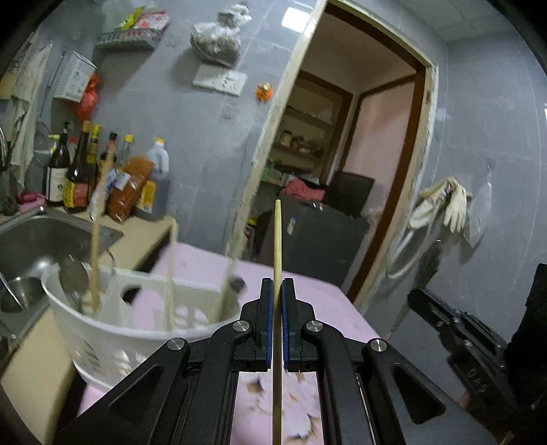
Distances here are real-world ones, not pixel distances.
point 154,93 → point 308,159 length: 1686 mm
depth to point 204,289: 189 mm
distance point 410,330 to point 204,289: 999 mm
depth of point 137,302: 269 mm
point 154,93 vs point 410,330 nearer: Point 154,93
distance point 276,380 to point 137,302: 287 mm
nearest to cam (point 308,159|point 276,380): Point 276,380
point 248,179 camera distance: 704 mm
